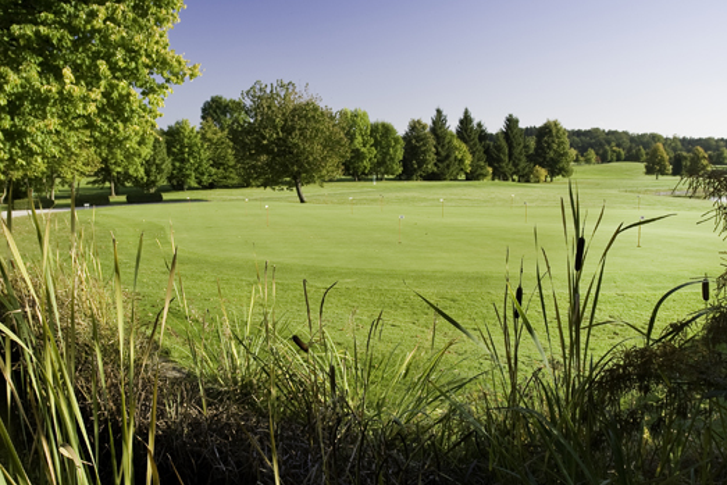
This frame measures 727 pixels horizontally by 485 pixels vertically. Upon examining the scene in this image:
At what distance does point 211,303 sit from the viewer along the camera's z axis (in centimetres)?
784

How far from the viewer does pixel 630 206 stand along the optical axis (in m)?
32.4

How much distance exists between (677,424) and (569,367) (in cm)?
52

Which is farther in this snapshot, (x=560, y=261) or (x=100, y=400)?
(x=560, y=261)

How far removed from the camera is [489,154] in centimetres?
7703

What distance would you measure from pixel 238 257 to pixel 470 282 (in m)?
4.87

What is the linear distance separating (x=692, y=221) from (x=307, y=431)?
2347 centimetres

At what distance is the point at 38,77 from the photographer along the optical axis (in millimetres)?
13297

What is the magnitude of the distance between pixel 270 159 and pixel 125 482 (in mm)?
40923

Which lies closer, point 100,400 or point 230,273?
point 100,400

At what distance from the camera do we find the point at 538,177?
75479 millimetres

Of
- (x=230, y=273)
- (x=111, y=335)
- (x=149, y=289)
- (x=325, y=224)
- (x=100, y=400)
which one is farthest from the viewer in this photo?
(x=325, y=224)

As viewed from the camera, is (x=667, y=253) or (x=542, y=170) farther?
(x=542, y=170)

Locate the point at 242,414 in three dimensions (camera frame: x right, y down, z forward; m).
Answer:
(-0.64, 0.91, 3.36)

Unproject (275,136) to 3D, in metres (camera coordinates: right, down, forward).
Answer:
(-5.61, -6.74, 41.20)

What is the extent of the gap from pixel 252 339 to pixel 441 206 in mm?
26802

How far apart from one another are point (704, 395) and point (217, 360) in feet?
10.5

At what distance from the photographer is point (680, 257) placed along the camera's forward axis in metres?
13.0

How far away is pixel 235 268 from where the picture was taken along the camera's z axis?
11.2 metres

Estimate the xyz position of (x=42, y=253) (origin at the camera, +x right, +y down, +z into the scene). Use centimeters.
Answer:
(-75, 3, 150)

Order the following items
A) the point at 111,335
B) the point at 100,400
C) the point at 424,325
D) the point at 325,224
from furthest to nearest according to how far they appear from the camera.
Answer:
1. the point at 325,224
2. the point at 424,325
3. the point at 111,335
4. the point at 100,400

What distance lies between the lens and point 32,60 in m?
13.7

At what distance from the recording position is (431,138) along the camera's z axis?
2890 inches
